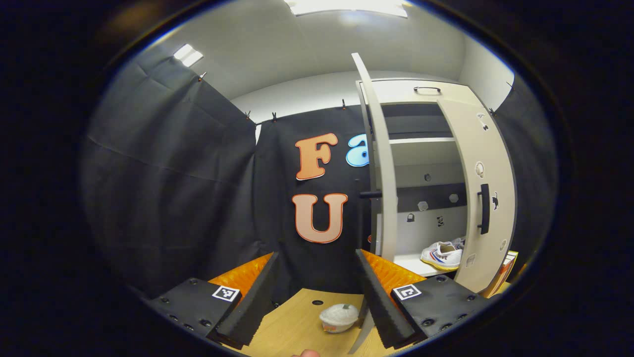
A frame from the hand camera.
> From the camera, how far is the spot at pixel (271,240)? Tell me briefly.
88.8 cm, roughly.
> From the camera, how far is the spot at pixel (285,237)? Tell me briefly.
94.6 cm, roughly.
> From the camera, how far is the spot at pixel (233,210)? Tell me briefly.
76.4 cm, roughly.
> From the camera, how far is the pale shelf at (410,264)? Tell me briefly.
42.2 cm, roughly.
